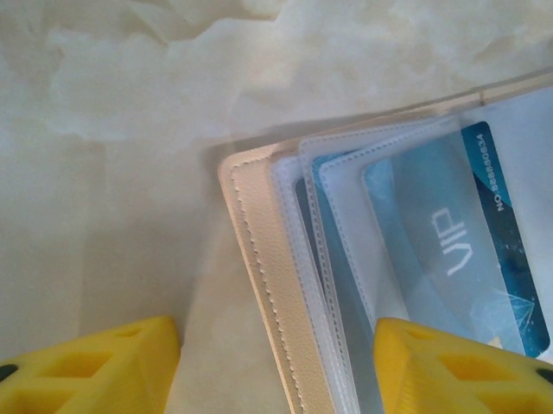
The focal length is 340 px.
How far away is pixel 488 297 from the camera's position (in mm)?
117

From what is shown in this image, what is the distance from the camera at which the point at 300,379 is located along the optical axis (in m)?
0.104

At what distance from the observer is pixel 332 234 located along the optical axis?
10.1 centimetres

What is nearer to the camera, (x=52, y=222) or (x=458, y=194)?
(x=52, y=222)

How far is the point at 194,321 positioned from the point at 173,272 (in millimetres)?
15

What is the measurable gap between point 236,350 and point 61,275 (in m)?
0.052

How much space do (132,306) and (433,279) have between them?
9.3cm

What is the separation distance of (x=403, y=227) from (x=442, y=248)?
17 mm

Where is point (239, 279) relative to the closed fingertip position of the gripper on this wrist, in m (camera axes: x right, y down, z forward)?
(-0.010, -0.014, 0.006)

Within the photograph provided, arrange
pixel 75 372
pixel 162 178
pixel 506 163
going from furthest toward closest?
pixel 506 163
pixel 162 178
pixel 75 372

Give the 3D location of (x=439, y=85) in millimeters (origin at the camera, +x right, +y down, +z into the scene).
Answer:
(61, -45, 122)

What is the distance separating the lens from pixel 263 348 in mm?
102

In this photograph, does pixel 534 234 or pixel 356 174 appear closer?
pixel 356 174

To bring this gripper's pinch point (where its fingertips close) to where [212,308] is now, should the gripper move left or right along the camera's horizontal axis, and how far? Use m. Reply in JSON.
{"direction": "left", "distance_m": 0.018}

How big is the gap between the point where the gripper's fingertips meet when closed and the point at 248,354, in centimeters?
1.3

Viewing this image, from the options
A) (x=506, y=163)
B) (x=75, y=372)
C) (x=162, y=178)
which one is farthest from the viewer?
(x=506, y=163)

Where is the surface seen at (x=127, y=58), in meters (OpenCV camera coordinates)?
(-0.040, -0.042, 0.093)

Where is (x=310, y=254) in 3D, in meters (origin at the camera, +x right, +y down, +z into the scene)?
(0.012, 0.013, 0.102)

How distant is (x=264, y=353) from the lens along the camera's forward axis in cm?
10.2

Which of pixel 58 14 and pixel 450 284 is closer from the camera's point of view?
pixel 58 14

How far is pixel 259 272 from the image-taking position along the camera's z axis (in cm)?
10.2

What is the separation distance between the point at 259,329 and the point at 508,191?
0.101 m

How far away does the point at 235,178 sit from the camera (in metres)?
0.100

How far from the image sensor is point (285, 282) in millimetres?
104

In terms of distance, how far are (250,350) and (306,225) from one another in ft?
0.133

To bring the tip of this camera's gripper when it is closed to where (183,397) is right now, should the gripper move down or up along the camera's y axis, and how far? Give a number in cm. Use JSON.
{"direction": "down", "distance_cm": 1.8}

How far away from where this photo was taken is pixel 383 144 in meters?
0.106
